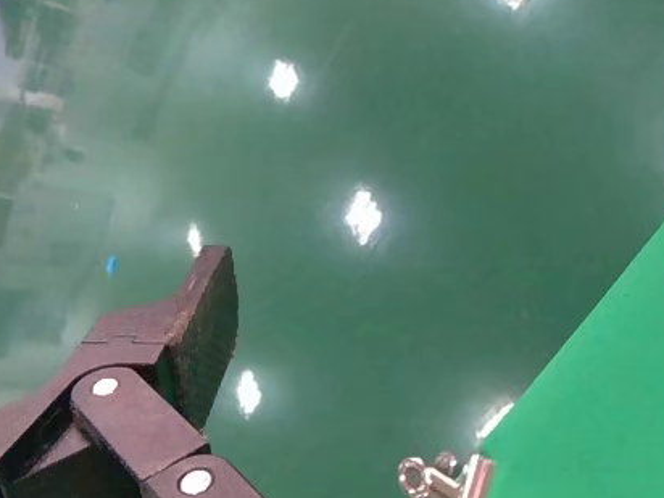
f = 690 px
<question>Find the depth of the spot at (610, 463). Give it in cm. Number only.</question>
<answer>30.0</answer>
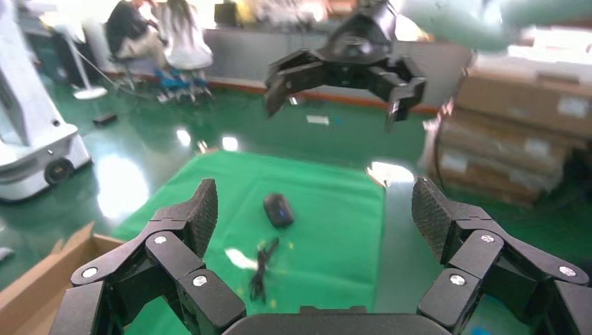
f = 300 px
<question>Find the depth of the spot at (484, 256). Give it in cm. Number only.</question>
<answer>9.6</answer>
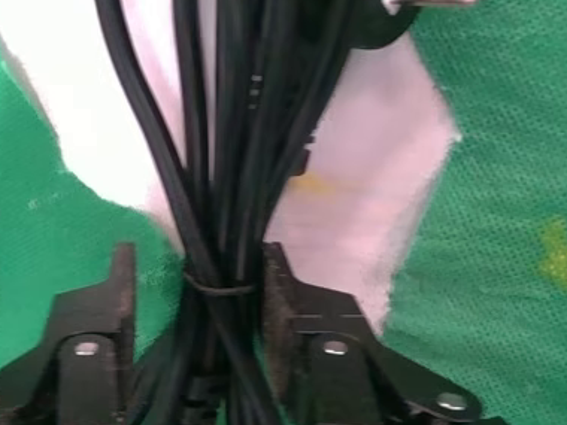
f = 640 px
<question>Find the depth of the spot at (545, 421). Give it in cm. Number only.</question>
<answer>17.0</answer>
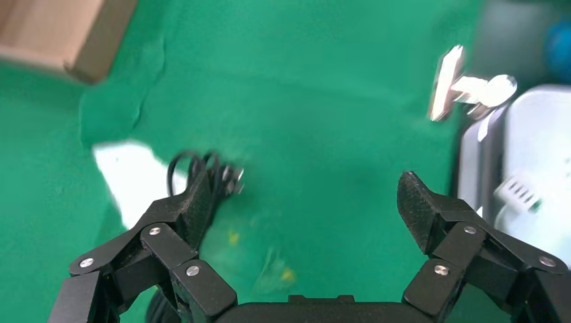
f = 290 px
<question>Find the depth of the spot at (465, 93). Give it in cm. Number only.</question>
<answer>32.3</answer>
